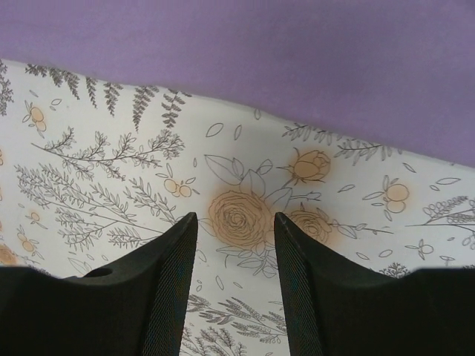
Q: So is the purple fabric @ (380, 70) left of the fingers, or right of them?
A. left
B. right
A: B. right
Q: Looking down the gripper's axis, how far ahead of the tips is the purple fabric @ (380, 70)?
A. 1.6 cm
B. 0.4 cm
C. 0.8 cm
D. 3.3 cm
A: D. 3.3 cm
